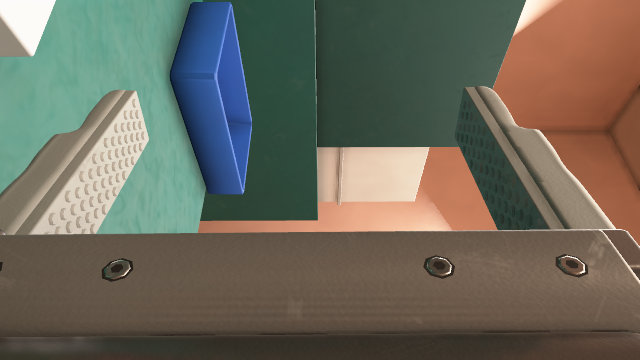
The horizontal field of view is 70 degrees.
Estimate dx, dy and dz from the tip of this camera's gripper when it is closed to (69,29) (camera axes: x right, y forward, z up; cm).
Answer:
(-21.5, 24.5, 11.0)

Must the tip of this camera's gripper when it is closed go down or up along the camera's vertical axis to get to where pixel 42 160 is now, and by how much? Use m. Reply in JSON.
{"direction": "down", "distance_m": 0.018}

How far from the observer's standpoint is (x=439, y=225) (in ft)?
7.154

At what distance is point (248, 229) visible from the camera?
2172 millimetres

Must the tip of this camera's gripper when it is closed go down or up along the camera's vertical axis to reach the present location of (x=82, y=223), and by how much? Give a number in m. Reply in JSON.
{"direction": "down", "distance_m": 0.035}

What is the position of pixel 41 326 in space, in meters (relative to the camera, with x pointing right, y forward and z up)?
(-0.039, 0.064, -0.020)

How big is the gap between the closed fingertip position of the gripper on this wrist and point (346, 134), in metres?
1.151

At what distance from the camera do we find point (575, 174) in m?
2.363

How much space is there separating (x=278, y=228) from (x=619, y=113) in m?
1.903

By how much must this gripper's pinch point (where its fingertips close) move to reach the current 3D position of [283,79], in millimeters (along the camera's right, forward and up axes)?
(-81, 947, 219)

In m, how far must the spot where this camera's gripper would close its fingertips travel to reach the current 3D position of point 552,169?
0.083

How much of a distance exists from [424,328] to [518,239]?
25 millimetres

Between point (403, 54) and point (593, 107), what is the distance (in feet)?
5.968

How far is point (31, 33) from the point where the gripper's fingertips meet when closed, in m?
0.174

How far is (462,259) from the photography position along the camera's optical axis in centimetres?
7.3

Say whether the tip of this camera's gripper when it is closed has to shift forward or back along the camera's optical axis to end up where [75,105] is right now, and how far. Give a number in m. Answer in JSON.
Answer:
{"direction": "forward", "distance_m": 0.254}

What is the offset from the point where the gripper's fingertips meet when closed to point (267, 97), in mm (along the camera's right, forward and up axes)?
(-125, 992, 184)

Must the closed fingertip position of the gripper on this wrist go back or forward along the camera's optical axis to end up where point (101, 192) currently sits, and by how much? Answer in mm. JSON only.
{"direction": "back", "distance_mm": 31}

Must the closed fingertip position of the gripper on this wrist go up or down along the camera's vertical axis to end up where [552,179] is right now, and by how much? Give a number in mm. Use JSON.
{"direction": "down", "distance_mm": 23}

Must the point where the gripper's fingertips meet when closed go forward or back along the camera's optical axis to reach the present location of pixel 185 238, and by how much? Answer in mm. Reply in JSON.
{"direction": "back", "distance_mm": 84}
